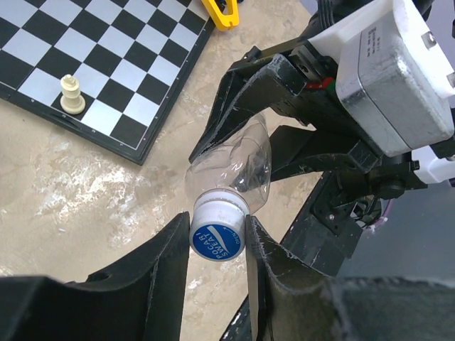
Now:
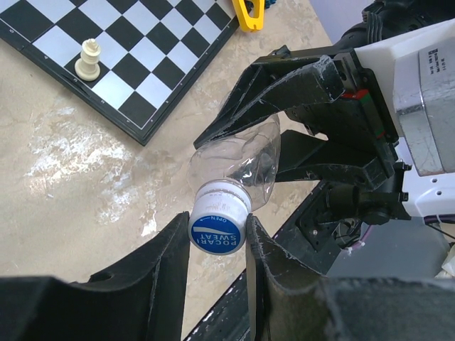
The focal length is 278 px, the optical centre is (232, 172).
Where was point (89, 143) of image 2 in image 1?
[89, 173]
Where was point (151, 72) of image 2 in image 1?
[135, 92]
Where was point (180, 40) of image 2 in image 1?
[158, 54]
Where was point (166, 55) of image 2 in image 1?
[147, 72]
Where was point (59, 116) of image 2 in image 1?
[56, 153]
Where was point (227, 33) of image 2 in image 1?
[205, 36]
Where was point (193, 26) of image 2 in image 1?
[168, 38]
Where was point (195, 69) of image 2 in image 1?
[179, 80]
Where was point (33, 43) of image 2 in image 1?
[18, 90]
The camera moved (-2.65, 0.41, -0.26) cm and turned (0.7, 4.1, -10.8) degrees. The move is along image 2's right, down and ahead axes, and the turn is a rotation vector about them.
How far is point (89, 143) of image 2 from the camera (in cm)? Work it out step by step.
Same point in image 1: (89, 173)
Lens distortion: small
With the camera's turn undone = (89, 173) rotated by (-0.7, -4.1, 10.8) degrees = (65, 147)
Disparity in x = 65 - 89 = -24 px
Pixels from centre = 65 - 232 = -167 px
Depth = (focal length * move right - pixels from centre * move ahead) / disparity = (278 * (-2.65) - (-167) * (-0.26)) / (-24) = (-736.7 - 43.42) / (-24) = -780.12 / (-24) = 32.5 cm
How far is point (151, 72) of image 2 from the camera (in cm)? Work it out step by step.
Same point in image 1: (135, 92)
Lens distortion: small
With the camera's turn undone = (135, 92) rotated by (-0.7, -4.1, 10.8) degrees = (130, 75)
Disparity in x = 130 - 151 = -21 px
Pixels from centre = 130 - 232 = -102 px
Depth = (focal length * move right - pixels from centre * move ahead) / disparity = (278 * (-2.65) - (-102) * (-0.26)) / (-21) = (-736.7 - 26.52) / (-21) = -763.22 / (-21) = 36.3 cm
